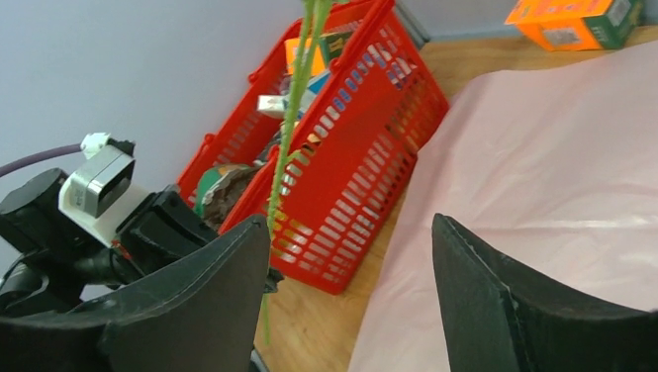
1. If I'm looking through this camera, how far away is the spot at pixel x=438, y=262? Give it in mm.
It's about 134 millimetres away.
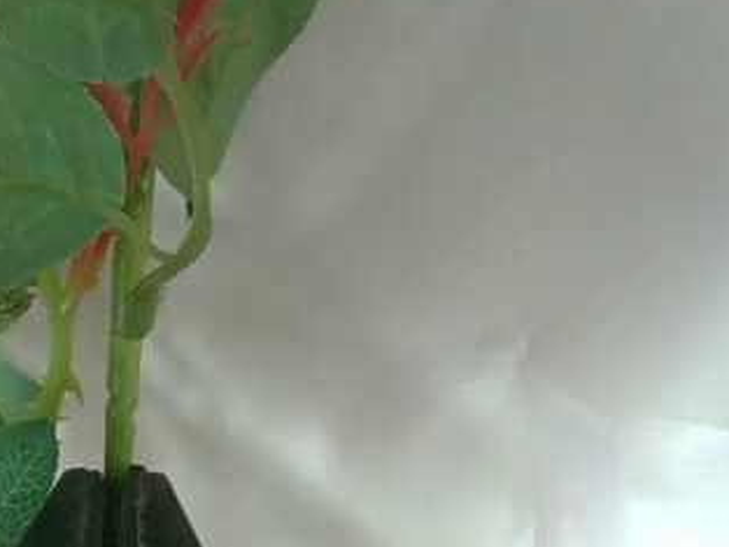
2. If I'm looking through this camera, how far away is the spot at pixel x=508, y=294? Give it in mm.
It's about 164 millimetres away.
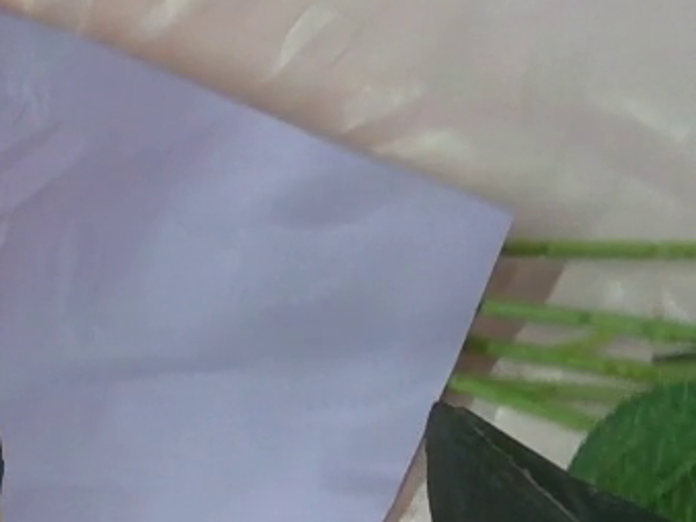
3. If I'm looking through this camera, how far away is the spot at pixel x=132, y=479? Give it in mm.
It's about 286 millimetres away.
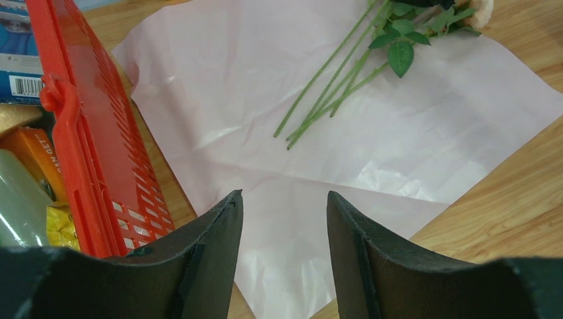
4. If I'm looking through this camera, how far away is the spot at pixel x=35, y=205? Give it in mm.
It's about 257 millimetres away.
